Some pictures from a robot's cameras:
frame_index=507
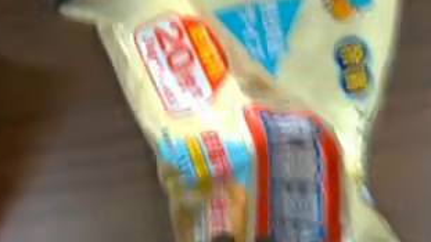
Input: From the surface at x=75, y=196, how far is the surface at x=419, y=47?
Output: Somewhere around 0.192 m.
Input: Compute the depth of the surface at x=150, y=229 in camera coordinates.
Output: It's roughly 0.249 m from the lens.
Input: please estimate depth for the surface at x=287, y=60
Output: It's 0.189 m away.
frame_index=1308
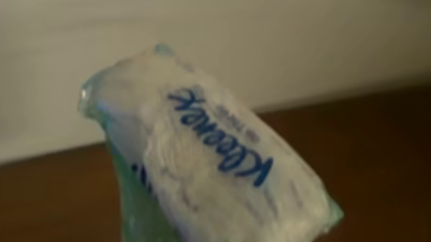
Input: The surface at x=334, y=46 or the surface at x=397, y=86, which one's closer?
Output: Going with the surface at x=334, y=46.
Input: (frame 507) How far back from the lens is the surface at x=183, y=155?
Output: About 0.226 m from the camera.
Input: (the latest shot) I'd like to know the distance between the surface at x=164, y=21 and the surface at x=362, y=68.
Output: approx 0.200 m
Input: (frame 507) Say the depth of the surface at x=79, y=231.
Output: Estimated at 0.259 m.
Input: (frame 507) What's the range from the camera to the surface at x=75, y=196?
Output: Roughly 0.253 m.
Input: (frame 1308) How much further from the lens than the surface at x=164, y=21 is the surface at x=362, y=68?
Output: Looks like 0.125 m.
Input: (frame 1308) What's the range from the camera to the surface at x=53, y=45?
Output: The depth is 0.248 m.
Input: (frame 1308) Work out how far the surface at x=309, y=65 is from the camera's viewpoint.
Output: Roughly 0.349 m from the viewpoint.
